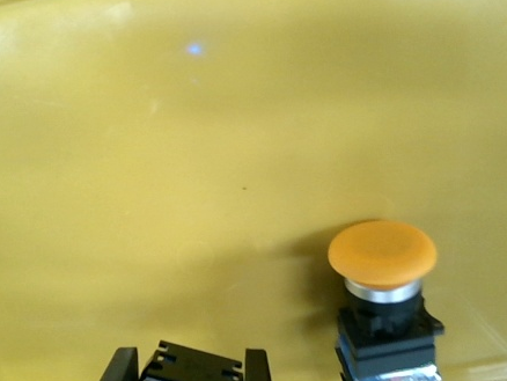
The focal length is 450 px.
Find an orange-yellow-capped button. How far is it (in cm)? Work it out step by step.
Location: (377, 255)
Edges: (329, 254), (435, 254)
Apparent size = 435 - 329 = 106 px
Real size ~ 3.9 cm
Depth = focal length * real size / apparent size = 450 * 3.9 / 106 = 16.6 cm
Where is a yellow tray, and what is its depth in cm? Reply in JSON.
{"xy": [120, 134], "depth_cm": 17.2}
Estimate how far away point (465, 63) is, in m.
0.167
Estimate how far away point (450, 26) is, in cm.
16.2
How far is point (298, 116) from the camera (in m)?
0.172
